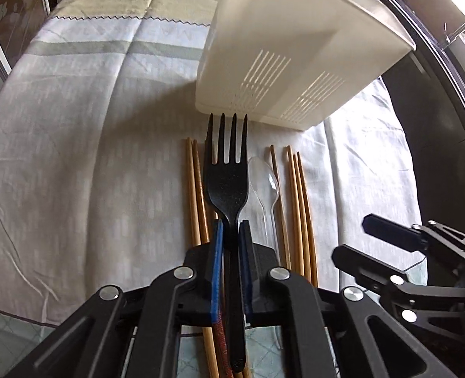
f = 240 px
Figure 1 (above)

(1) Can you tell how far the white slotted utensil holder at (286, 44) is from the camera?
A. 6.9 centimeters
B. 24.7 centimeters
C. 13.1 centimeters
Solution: C
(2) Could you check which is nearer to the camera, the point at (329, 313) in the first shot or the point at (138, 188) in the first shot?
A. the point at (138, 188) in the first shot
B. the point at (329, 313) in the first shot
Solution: B
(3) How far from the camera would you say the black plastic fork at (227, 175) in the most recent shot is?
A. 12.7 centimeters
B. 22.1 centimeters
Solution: A
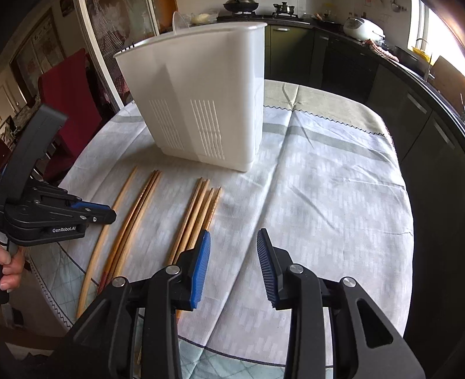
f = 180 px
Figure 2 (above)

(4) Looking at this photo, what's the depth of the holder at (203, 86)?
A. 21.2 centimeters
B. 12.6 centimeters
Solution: B
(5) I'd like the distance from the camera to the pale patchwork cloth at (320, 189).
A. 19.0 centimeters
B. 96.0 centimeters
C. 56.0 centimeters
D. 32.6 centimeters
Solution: A
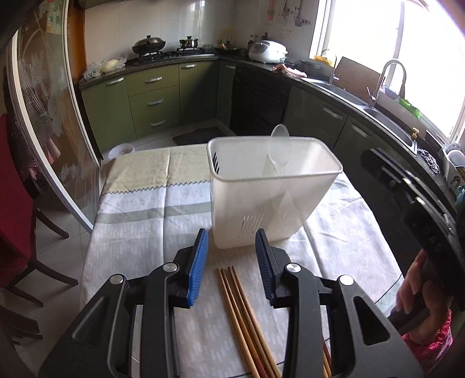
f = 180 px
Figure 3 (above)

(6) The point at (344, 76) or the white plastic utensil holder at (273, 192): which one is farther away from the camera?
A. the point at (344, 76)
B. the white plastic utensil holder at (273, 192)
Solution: A
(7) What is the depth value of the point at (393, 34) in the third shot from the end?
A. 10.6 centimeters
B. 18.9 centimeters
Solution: A
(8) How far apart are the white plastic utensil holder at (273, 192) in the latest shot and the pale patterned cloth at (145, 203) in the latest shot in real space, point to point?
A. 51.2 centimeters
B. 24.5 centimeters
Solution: B
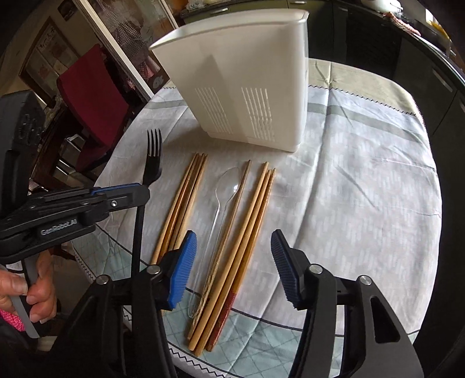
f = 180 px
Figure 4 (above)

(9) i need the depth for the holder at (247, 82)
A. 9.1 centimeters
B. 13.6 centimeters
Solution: B
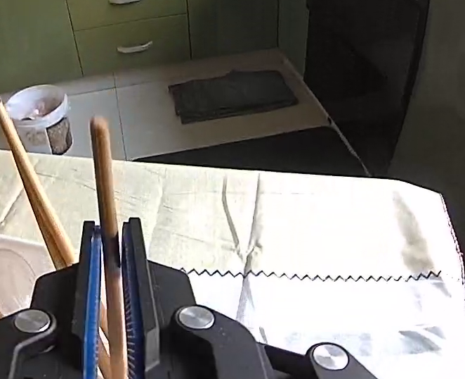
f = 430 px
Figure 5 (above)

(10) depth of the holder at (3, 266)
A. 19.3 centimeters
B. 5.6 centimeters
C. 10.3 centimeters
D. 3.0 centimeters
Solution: A
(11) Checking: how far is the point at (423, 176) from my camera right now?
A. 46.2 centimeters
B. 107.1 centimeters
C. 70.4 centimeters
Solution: B
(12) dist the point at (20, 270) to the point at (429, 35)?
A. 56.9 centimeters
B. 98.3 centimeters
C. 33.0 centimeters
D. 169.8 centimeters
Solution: B
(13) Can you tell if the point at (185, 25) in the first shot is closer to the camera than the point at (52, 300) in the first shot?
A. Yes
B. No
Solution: B
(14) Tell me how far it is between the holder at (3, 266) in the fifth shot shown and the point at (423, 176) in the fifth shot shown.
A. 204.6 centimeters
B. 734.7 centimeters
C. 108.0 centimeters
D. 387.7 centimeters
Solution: C
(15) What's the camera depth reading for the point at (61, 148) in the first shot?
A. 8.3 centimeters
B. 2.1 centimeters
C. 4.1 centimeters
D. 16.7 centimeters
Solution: D
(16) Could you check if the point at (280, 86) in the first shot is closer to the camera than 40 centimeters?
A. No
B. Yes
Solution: B
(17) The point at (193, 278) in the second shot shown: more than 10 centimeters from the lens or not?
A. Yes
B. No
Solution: B
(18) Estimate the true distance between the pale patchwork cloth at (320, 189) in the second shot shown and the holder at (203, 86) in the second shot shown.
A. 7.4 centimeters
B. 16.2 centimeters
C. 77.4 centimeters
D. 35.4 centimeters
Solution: B
